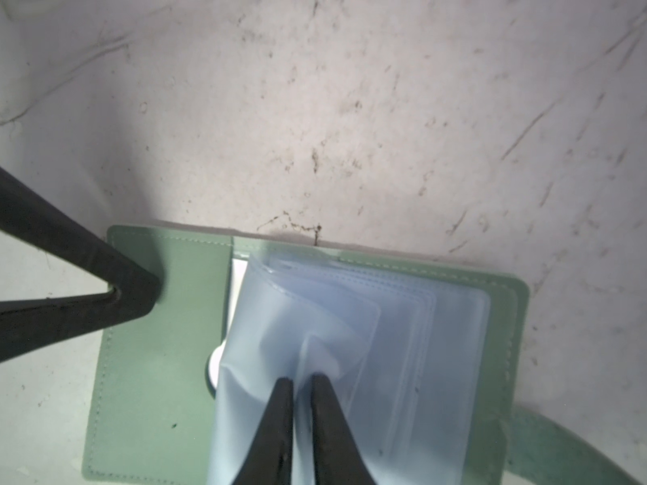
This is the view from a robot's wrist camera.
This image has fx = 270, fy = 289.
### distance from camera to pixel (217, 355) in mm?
About 113 mm

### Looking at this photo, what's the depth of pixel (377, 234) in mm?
About 100 mm

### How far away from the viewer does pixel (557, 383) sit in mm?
About 96 mm

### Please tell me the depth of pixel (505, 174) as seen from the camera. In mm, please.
About 93 mm

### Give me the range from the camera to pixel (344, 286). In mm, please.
About 99 mm

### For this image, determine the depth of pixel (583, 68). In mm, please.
About 88 mm

